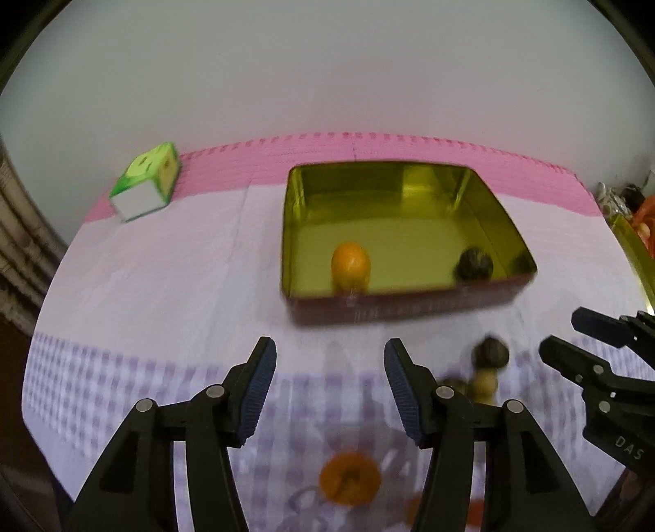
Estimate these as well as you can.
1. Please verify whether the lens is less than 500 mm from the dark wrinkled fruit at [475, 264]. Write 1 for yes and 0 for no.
1
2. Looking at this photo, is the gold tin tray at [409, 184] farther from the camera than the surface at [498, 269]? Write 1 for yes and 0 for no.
1
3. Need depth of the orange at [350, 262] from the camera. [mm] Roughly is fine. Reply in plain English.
Approximately 211 mm.
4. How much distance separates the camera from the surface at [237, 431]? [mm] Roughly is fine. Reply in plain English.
Approximately 62 mm.
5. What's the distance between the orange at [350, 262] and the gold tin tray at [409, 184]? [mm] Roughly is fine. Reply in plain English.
It's about 164 mm.
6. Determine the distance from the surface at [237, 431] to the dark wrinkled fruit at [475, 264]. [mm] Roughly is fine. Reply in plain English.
About 237 mm.
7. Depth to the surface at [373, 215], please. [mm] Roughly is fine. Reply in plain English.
288 mm, roughly.
